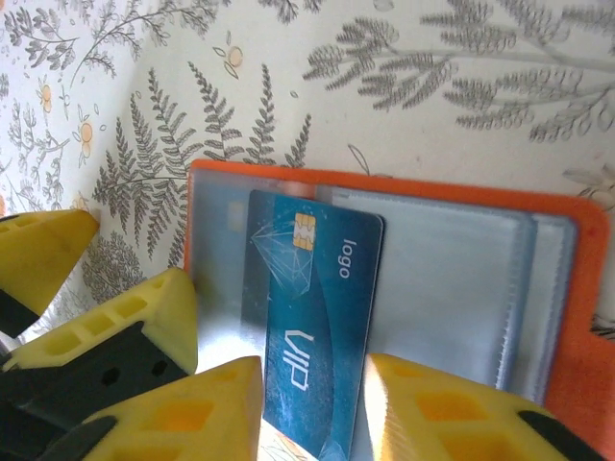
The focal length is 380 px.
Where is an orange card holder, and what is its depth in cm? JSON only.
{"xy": [586, 287], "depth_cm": 8.8}
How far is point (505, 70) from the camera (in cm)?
9.4
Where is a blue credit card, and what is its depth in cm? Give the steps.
Pixel: (312, 318)
Edges: (283, 433), (319, 201)
Size in the image = √((319 − 283)² + (433 − 201)²) = 235 px
Physical size ≈ 8.5 cm
Distance from the camera = focal length × physical size ÷ size in the image = 380 × 8.5 ÷ 235 = 13.7 cm
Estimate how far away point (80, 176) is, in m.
0.23
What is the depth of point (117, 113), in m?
0.20
